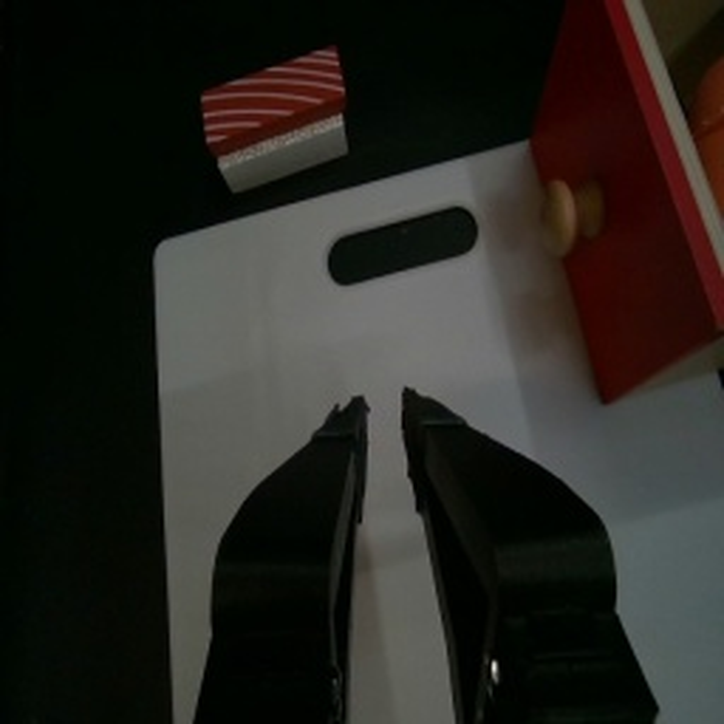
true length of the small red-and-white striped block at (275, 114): 7 cm.
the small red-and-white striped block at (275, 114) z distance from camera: 23 cm.
